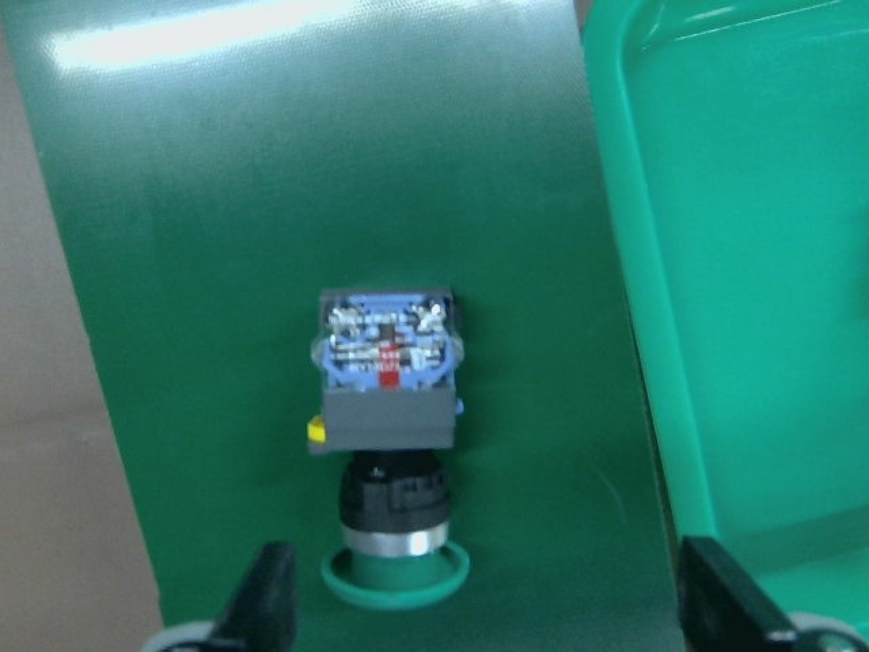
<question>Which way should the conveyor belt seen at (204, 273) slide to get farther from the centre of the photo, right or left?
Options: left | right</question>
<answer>left</answer>
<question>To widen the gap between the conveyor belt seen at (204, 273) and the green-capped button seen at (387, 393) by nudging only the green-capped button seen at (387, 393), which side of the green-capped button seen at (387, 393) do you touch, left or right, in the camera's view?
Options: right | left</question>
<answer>left</answer>
